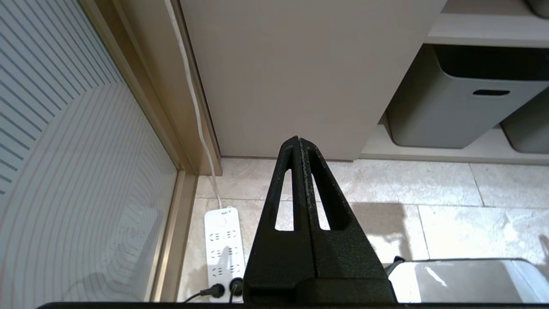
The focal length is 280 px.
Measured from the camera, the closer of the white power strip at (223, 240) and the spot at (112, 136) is the spot at (112, 136).
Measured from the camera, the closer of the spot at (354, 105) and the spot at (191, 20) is the spot at (191, 20).
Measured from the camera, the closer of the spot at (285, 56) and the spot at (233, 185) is the spot at (285, 56).
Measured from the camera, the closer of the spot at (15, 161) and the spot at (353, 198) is the spot at (15, 161).
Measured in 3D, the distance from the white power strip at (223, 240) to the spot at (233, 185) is 16.8 cm.
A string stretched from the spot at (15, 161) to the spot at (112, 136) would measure 15.2 cm.
